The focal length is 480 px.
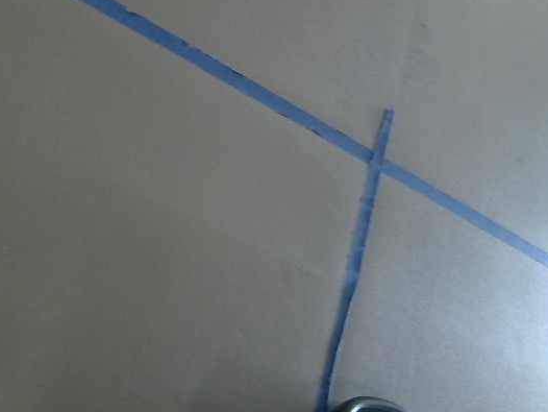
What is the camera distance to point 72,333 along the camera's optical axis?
20.4 centimetres

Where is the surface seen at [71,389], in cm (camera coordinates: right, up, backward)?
(-8.4, -7.6, -19.9)

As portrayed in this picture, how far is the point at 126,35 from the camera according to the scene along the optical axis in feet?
0.798

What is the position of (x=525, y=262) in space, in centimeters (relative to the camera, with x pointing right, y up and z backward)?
(18.7, -4.2, -36.5)

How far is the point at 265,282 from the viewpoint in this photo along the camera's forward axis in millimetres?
255

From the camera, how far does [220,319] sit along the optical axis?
0.239 m

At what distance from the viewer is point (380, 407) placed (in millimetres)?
260

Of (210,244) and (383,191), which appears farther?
(383,191)

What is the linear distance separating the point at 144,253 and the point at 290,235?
0.267 ft

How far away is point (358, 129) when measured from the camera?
308 mm

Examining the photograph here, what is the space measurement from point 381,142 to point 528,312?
16.9 centimetres

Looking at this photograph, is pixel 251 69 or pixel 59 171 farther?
pixel 251 69

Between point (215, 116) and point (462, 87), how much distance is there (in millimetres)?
211

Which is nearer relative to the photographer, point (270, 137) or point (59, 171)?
point (59, 171)

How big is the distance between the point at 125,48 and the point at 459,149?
0.241 m

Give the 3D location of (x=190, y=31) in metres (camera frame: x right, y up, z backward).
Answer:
(-0.045, 0.094, -0.260)

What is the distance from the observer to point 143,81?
0.798 feet

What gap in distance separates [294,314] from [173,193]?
91mm

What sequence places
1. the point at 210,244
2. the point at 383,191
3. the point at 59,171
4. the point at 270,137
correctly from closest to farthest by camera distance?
the point at 59,171, the point at 210,244, the point at 270,137, the point at 383,191

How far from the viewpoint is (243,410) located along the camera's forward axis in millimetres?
236

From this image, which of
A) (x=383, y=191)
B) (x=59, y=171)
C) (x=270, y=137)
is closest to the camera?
(x=59, y=171)

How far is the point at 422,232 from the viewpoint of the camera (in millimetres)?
317
